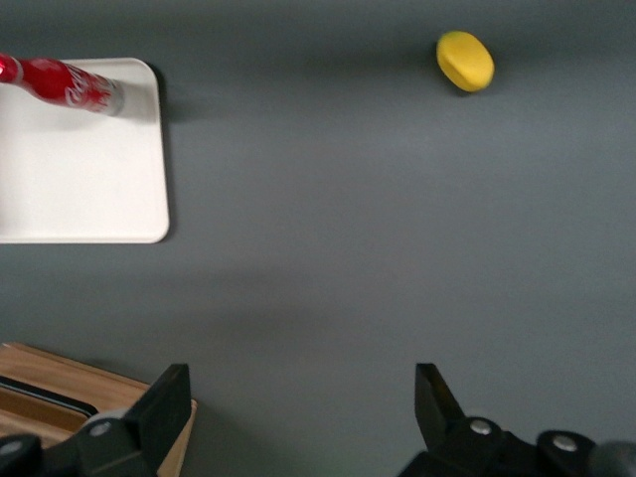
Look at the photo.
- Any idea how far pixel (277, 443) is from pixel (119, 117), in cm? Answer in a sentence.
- Between pixel (277, 443) and pixel (119, 117), the distance is 57.8 cm.
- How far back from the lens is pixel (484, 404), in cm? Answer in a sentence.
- Pixel (484, 404) has a depth from the camera of 61.2 cm.
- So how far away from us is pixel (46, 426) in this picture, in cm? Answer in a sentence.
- Relative to the camera, pixel (46, 426) sits at a depth of 49.6 cm.
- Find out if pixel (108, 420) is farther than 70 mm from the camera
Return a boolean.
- True
